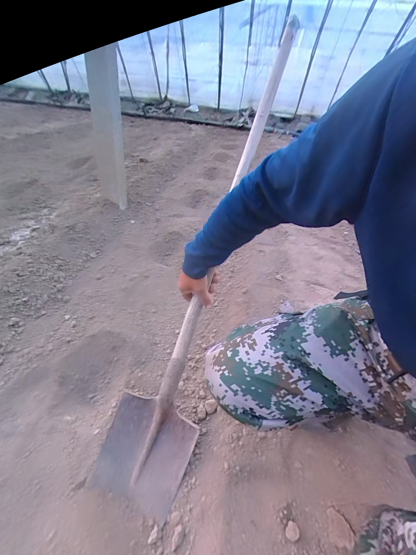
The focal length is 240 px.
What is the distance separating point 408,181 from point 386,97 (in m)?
0.075

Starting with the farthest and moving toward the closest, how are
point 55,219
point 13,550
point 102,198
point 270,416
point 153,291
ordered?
point 102,198 > point 55,219 > point 153,291 > point 13,550 > point 270,416

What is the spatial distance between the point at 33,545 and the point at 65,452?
15.3 centimetres

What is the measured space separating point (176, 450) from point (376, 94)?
2.295ft

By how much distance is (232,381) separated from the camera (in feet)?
1.271

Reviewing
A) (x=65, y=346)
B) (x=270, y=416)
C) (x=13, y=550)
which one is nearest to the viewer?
(x=270, y=416)

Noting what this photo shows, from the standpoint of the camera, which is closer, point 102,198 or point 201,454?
point 201,454

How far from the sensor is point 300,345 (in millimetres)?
404

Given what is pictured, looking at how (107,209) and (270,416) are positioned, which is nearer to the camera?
(270,416)

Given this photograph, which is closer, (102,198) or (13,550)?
(13,550)

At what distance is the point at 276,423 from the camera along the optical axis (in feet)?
1.296

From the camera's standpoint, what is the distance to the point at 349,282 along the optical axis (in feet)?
3.516

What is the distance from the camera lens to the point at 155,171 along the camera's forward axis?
212.8 cm

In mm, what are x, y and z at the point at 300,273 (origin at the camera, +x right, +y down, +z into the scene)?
(432, -20, 1144)

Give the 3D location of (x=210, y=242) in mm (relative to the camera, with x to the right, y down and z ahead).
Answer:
(6, -73, 511)

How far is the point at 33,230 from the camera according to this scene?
131.8 cm

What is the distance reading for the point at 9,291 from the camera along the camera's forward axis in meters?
0.911

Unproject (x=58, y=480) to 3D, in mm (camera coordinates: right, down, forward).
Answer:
(-337, 457, 552)

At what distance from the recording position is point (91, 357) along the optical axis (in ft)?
2.624

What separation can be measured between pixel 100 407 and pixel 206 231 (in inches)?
23.64

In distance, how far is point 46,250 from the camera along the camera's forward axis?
1111mm

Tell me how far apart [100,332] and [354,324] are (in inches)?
29.28

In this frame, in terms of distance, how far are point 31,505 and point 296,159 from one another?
0.837 m
